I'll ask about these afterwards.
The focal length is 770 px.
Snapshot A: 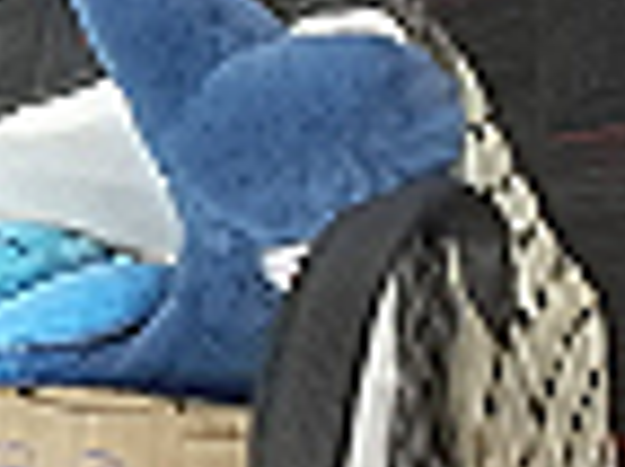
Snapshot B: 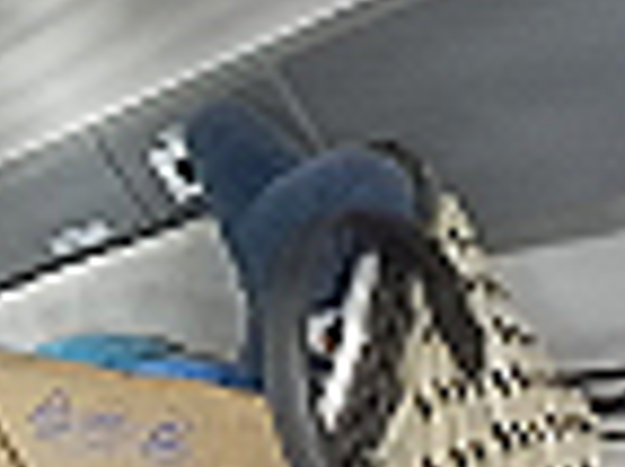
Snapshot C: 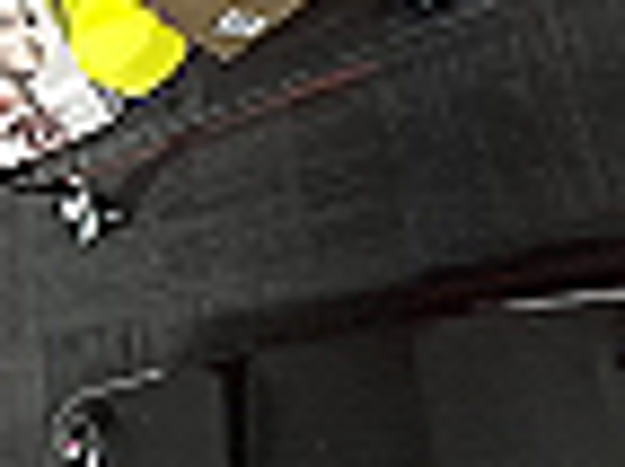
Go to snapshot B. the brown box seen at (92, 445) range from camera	27 cm
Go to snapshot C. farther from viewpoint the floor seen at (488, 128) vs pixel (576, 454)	the floor seen at (488, 128)
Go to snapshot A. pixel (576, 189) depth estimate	92 cm
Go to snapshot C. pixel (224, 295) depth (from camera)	108 cm
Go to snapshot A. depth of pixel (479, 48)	104 cm
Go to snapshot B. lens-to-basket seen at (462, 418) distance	29 cm
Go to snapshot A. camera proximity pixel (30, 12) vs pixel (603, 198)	pixel (603, 198)
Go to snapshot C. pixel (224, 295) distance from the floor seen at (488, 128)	41 cm
